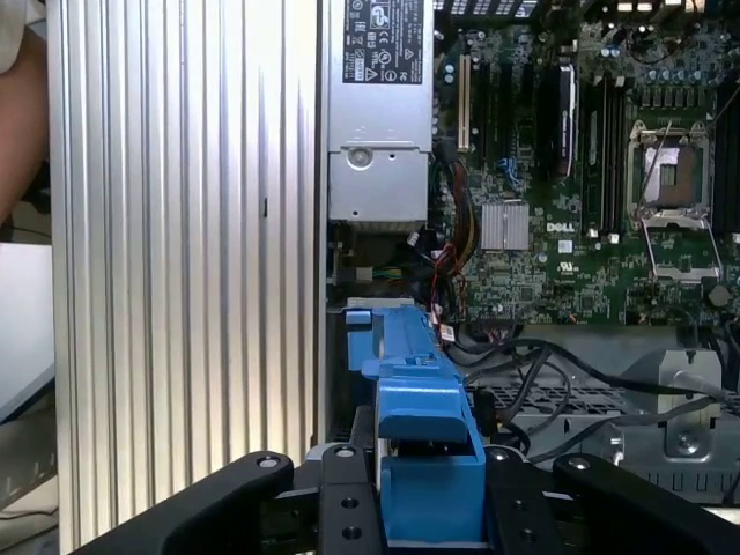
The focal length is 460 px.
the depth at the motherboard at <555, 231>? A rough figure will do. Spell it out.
forty-three centimetres
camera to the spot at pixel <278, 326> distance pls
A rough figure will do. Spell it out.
forty-six centimetres
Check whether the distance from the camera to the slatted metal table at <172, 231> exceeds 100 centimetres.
no
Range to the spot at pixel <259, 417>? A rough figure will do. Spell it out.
forty-six centimetres
